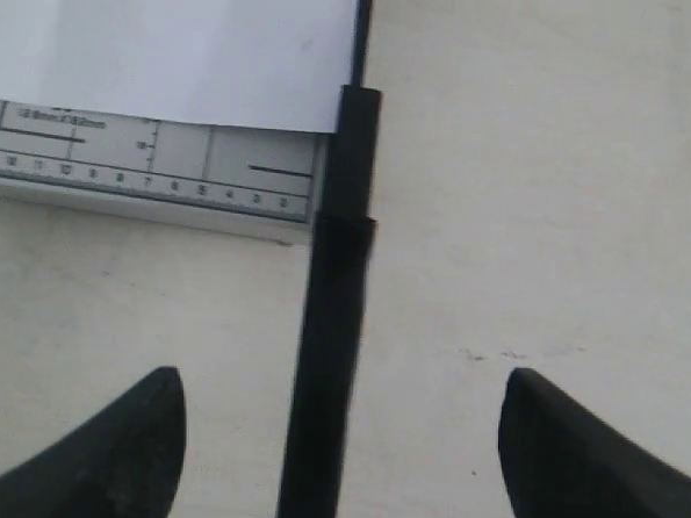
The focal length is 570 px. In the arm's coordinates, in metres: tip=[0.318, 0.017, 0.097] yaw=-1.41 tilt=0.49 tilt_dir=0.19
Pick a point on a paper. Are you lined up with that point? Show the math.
Paper: pixel (230, 63)
Where the gripper would land: (344, 389)
Gap right in the picture ≈ -0.046 m
Gap up in the picture ≈ 0.117 m
Picture right, in the arm's axes = (cos(yaw), sin(yaw)) = (cos(-1.41), sin(-1.41)) = (0.160, -0.987)
Picture up, in the arm's axes = (-sin(yaw), cos(yaw)) = (0.987, 0.160)
Move = gap right · picture right + gap up · picture up = -0.046 · (0.160, -0.987) + 0.117 · (0.987, 0.160) = (0.108, 0.064) m
Target = tip + move = (0.318, 0.017) + (0.108, 0.064) = (0.426, 0.081) m
Distance to move = √(0.108² + 0.064²) = 0.126 m
Lined up (within 0.02 m)? 0.126 ≥ 0.02, so no
